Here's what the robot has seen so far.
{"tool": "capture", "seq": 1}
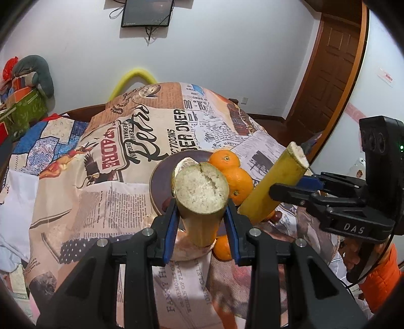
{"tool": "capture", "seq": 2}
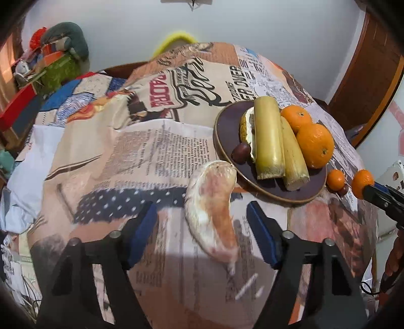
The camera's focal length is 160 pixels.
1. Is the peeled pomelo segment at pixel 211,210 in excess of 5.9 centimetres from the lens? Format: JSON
{"result": true}
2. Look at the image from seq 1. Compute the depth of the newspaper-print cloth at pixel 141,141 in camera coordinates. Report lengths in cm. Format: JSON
{"result_cm": 36.6}
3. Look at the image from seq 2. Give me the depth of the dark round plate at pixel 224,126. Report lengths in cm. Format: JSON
{"result_cm": 20.8}
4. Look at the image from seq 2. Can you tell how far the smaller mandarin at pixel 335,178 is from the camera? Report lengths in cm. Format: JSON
{"result_cm": 16.8}
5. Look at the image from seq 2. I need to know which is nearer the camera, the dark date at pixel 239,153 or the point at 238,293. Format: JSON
{"result": "point at 238,293"}
